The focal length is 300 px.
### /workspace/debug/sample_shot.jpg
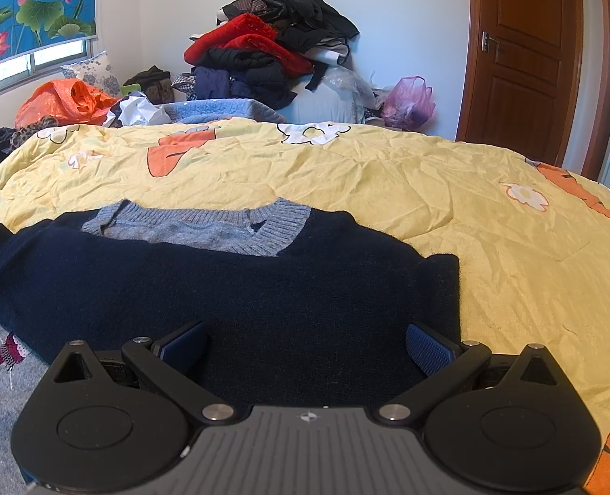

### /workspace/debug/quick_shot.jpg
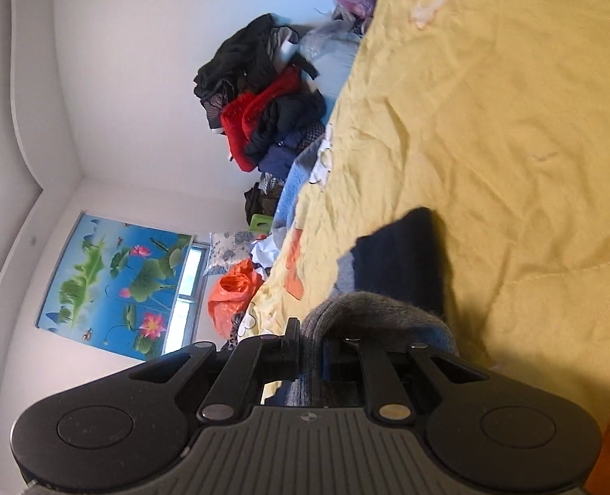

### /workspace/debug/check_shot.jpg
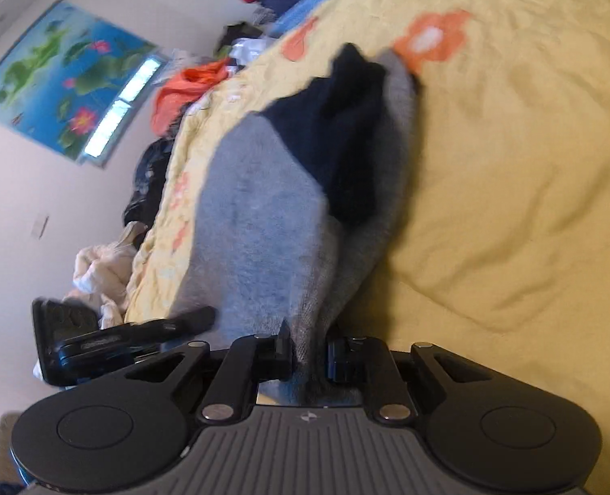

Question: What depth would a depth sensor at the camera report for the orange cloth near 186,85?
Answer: 0.86 m

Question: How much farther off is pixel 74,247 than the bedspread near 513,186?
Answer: 1.57 m

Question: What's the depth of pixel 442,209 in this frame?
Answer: 0.13 m

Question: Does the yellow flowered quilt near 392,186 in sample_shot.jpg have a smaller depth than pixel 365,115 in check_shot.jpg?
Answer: nope

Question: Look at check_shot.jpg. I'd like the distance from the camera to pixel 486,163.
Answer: 0.12 m

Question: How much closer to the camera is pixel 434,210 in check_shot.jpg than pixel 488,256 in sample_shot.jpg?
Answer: 0.06 m

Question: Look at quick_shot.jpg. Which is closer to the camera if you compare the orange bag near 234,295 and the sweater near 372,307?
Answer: the sweater

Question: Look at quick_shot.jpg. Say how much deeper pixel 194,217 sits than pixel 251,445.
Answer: 2.78 m

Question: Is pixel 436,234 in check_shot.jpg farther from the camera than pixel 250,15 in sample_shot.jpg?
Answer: nope

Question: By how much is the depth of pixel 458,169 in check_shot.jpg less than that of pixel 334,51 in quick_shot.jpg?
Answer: 1.18 m

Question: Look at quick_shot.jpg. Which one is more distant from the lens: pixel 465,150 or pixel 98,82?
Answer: pixel 98,82

